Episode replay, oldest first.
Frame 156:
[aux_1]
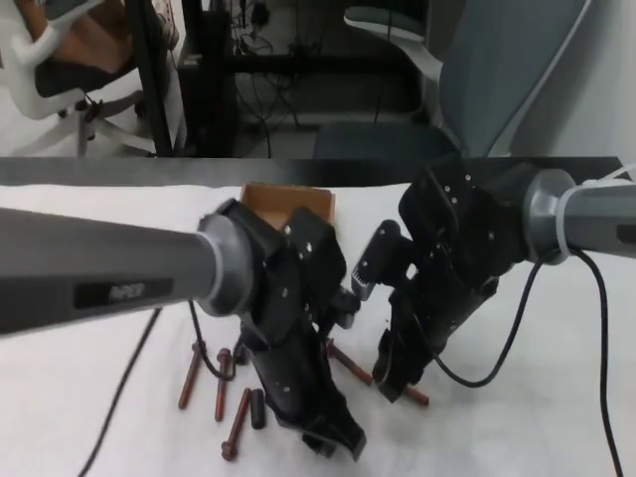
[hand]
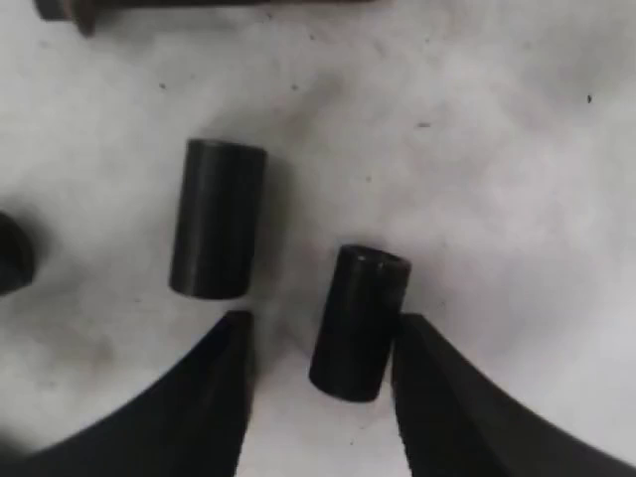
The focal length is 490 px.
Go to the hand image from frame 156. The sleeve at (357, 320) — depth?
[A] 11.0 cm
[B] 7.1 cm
[A] 11.0 cm
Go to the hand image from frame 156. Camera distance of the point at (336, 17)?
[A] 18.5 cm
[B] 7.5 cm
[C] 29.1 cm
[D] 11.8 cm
[D] 11.8 cm
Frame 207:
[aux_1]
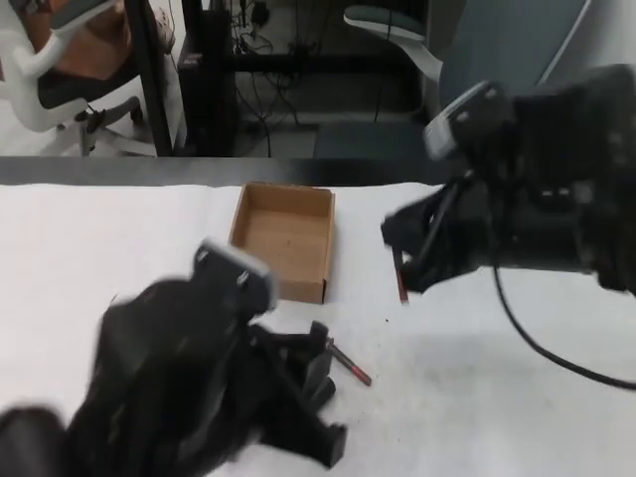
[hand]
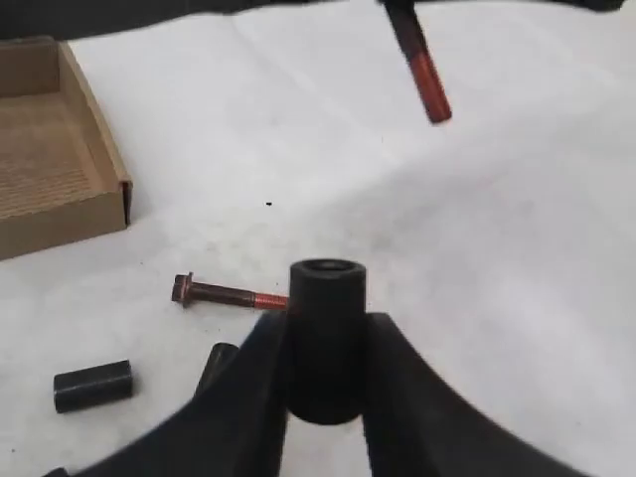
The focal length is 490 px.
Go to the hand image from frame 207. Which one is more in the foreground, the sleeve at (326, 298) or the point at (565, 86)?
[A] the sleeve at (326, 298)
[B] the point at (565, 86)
[A] the sleeve at (326, 298)
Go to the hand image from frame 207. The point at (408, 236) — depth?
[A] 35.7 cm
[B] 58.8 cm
[A] 35.7 cm
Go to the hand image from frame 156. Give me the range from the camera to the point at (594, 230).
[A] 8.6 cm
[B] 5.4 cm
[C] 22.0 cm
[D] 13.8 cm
[D] 13.8 cm
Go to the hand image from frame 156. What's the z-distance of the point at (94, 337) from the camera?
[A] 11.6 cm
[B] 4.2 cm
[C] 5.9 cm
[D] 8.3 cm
[A] 11.6 cm
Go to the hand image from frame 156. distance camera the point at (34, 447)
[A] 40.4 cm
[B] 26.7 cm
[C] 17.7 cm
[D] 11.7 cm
[D] 11.7 cm
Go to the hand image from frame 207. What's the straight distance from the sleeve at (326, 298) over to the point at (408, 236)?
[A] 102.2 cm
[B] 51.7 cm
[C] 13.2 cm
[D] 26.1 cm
[D] 26.1 cm
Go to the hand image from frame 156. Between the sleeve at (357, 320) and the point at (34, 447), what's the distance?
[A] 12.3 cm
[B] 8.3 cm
[B] 8.3 cm
